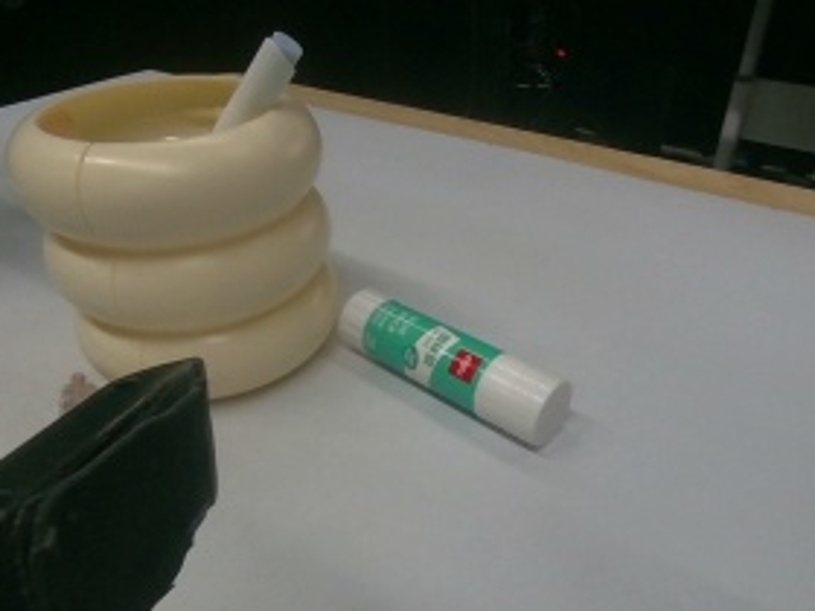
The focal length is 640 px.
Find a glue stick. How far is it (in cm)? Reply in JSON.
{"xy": [490, 385], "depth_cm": 22.0}
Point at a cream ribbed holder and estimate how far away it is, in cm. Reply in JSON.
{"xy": [181, 210], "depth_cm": 19.0}
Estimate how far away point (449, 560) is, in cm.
18.8
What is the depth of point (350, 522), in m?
0.199
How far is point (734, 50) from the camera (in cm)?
157.8
